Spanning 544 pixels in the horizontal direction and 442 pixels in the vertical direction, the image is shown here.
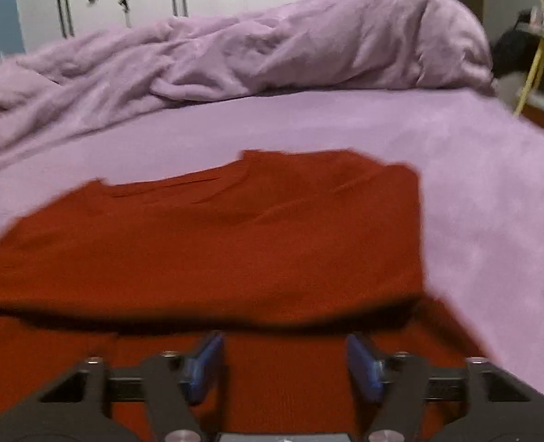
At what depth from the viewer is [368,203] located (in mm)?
244

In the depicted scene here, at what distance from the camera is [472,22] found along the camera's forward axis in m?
0.53

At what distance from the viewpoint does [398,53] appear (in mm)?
549

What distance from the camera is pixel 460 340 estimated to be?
14.2 centimetres

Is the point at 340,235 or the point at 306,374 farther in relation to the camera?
the point at 340,235

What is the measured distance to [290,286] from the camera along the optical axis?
0.628ft

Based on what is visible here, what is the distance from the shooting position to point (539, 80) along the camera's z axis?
145.9 centimetres

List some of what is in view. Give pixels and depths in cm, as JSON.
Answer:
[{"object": "garment", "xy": [234, 230], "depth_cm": 25.4}, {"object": "crumpled lilac duvet", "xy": [272, 45], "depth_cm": 56.7}]

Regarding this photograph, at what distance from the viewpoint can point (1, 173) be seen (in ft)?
1.74

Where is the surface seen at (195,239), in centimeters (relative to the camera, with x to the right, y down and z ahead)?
(-5.6, 1.3, 24.9)

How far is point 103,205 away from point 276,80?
15.64 inches

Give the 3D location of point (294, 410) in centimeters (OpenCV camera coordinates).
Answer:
(1.0, 8.3, 13.5)

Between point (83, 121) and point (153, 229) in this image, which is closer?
point (153, 229)

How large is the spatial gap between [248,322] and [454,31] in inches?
25.64

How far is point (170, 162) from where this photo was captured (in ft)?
1.31

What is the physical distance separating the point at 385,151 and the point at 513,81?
191.0cm

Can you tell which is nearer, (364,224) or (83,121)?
(364,224)

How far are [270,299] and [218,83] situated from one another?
0.52 m
